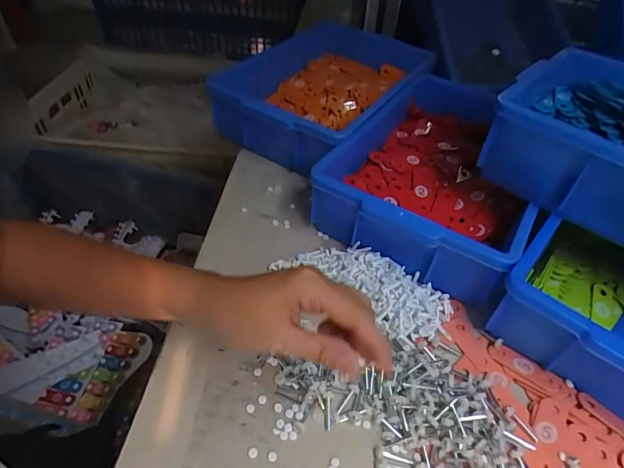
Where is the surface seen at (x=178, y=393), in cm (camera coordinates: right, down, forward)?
(-12.4, 14.8, 38.0)

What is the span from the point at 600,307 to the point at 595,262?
0.082 metres

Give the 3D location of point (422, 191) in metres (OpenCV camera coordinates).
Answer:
(0.147, -0.057, 0.543)

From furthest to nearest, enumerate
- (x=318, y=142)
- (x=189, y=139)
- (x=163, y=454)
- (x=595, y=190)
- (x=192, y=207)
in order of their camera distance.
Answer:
(x=189, y=139)
(x=192, y=207)
(x=318, y=142)
(x=595, y=190)
(x=163, y=454)

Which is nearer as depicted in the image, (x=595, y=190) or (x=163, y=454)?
(x=163, y=454)

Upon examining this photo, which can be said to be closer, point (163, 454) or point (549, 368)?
point (163, 454)

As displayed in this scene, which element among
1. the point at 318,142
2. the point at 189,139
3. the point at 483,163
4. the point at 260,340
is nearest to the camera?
the point at 260,340

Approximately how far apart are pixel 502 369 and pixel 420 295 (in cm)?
10.9

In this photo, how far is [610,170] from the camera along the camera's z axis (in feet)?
1.264

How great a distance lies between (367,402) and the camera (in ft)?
1.263

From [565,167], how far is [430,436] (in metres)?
0.296

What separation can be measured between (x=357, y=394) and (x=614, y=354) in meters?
0.220

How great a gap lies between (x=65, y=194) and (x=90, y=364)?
1.527 feet

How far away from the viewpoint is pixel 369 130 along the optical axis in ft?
1.893

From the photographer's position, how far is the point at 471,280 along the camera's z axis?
0.441m

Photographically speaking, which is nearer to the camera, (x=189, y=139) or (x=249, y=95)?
(x=249, y=95)

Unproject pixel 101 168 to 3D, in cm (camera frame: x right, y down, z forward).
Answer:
(-52.5, -16.2, 101.9)

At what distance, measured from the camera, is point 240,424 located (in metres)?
0.365

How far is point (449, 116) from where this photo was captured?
68.0 cm

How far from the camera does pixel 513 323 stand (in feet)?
1.360

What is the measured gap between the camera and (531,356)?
41.8cm

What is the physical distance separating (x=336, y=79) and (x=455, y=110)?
8.49 inches

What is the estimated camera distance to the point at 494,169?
0.470 meters
